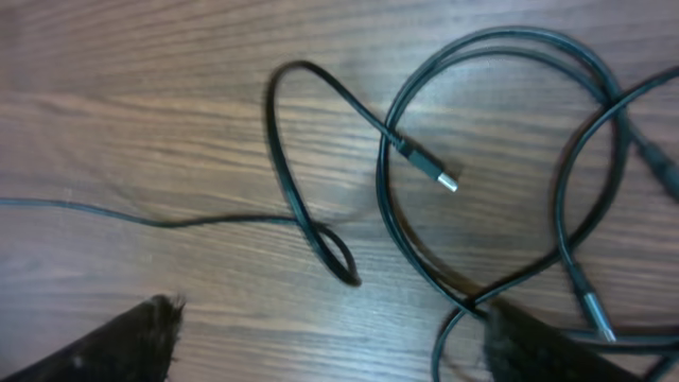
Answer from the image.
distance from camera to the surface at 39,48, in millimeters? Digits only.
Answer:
280
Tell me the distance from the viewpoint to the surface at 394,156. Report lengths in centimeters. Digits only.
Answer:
21.2
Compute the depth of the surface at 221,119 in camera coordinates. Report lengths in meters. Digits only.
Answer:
0.243
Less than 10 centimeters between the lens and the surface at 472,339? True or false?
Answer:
False
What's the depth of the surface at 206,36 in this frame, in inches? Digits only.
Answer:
9.2
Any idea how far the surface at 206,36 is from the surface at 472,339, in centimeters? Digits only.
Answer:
26.8
